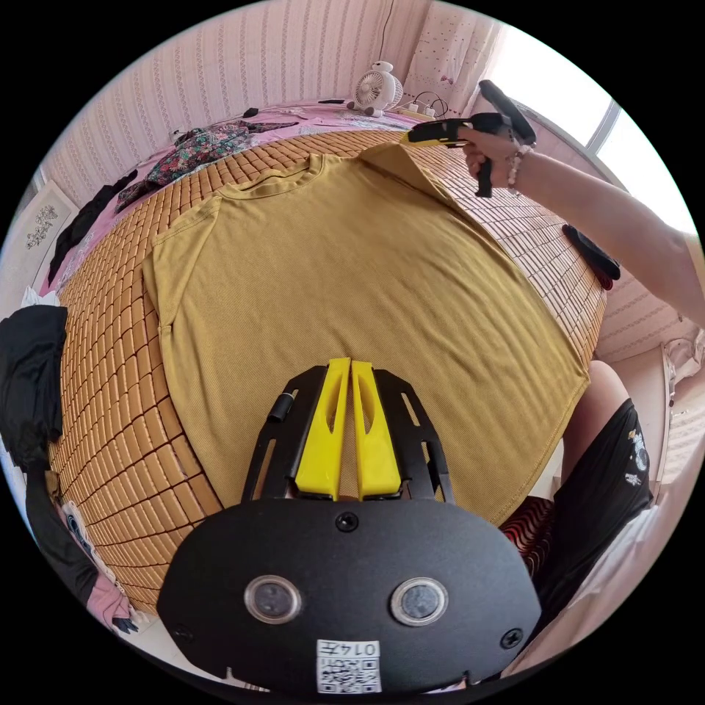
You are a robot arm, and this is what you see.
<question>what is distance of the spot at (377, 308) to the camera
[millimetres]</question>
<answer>The range from the camera to the spot at (377, 308) is 204 mm.</answer>
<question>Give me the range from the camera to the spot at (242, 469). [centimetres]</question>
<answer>The distance from the camera to the spot at (242, 469) is 14.6 cm.</answer>
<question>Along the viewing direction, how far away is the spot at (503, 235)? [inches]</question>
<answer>From the lens, the spot at (503, 235) is about 11.2 in away.</answer>
